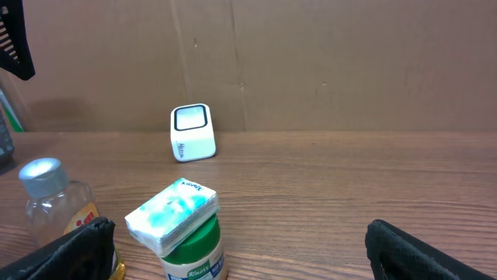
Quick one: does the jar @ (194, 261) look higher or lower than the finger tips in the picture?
lower

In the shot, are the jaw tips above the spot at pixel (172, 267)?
yes

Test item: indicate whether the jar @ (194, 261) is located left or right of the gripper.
left

